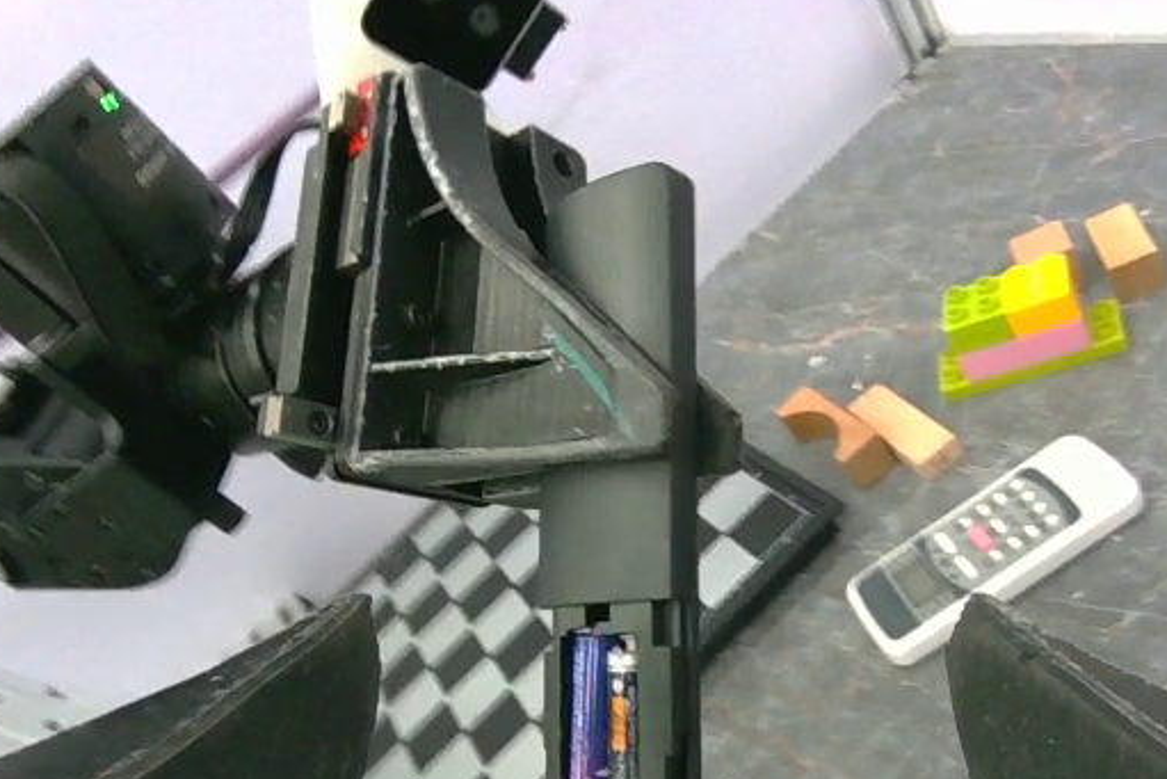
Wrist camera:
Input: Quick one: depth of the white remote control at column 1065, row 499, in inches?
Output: 17.2 in
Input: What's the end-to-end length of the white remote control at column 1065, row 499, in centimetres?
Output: 13.2 cm
